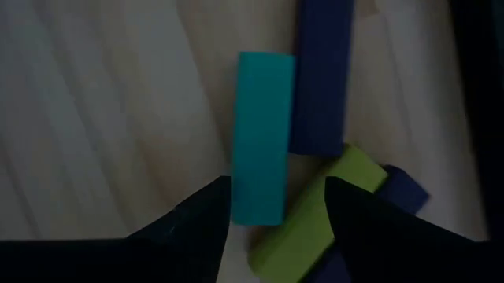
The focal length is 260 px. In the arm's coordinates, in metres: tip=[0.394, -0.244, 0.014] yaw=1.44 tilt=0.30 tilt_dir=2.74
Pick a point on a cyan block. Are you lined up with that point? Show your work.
Cyan block: pixel (262, 134)
Going straight down, the gripper lands at: (276, 184)
Offset right in the image ≈ -0.006 m
Offset up in the image ≈ 0.022 m
Image right, in the arm's axes = (cos(yaw), sin(yaw)) = (cos(1.44), sin(1.44)) = (0.130, 0.991)
Image up, in the arm's axes = (-sin(yaw), cos(yaw)) = (-0.991, 0.130)
Move = offset right · image right + offset up · image up = -0.006 · (0.130, 0.991) + 0.022 · (-0.991, 0.130) = (-0.023, -0.003) m
Goal = tip + move = (0.394, -0.244) + (-0.023, -0.003) = (0.371, -0.247) m
Length of the move = √((-0.023)² + (-0.003)²) = 0.023 m
Lined up (within 0.02 m)? 0.023 ≥ 0.02, so no
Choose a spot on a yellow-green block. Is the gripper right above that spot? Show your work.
Yellow-green block: pixel (310, 212)
Going straight down, the gripper lands at: (276, 184)
Offset right in the image ≈ 0.017 m
Offset up in the image ≈ -0.015 m
Image right, in the arm's axes = (cos(yaw), sin(yaw)) = (cos(1.44), sin(1.44)) = (0.130, 0.991)
Image up, in the arm's axes = (-sin(yaw), cos(yaw)) = (-0.991, 0.130)
Move = offset right · image right + offset up · image up = 0.017 · (0.130, 0.991) + (-0.015) · (-0.991, 0.130) = (0.017, 0.015) m
Goal = tip + move = (0.394, -0.244) + (0.017, 0.015) = (0.411, -0.229) m
Length of the move = √(0.017² + 0.015²) = 0.023 m
Lined up (within 0.02 m)? 0.023 ≥ 0.02, so no
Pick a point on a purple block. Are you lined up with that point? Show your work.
Purple block: pixel (320, 79)
Going straight down, the gripper lands at: (276, 184)
Offset right in the image ≈ 0.019 m
Offset up in the image ≈ 0.047 m
Image right, in the arm's axes = (cos(yaw), sin(yaw)) = (cos(1.44), sin(1.44)) = (0.130, 0.991)
Image up, in the arm's axes = (-sin(yaw), cos(yaw)) = (-0.991, 0.130)
Move = offset right · image right + offset up · image up = 0.019 · (0.130, 0.991) + 0.047 · (-0.991, 0.130) = (-0.044, 0.025) m
Goal = tip + move = (0.394, -0.244) + (-0.044, 0.025) = (0.350, -0.219) m
Length of the move = √((-0.044)² + 0.025²) = 0.051 m
Lined up (within 0.02 m)? 0.051 ≥ 0.02, so no
